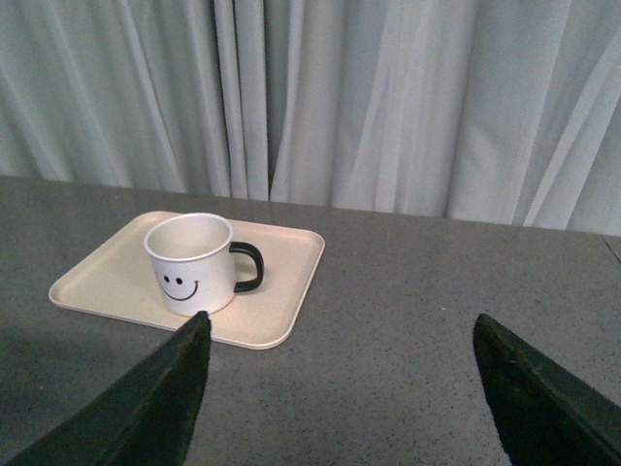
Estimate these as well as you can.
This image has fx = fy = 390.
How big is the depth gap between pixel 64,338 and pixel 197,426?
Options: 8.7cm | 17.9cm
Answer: 8.7cm
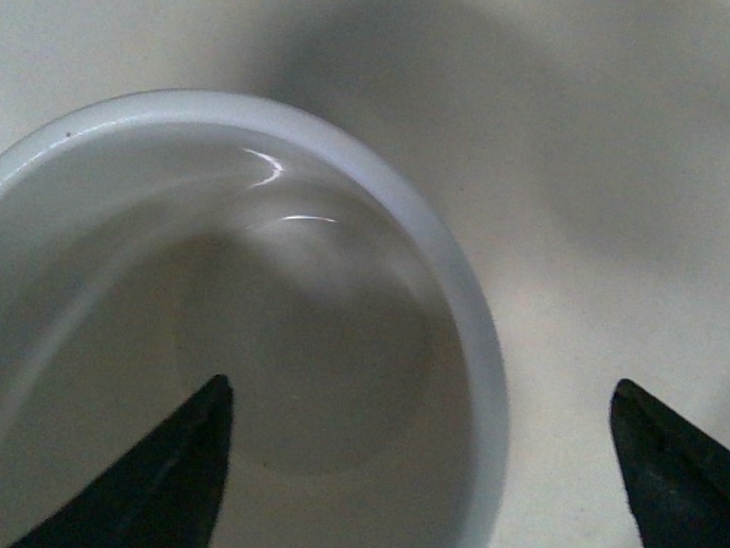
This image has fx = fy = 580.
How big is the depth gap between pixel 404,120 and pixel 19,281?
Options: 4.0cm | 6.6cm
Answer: 6.6cm
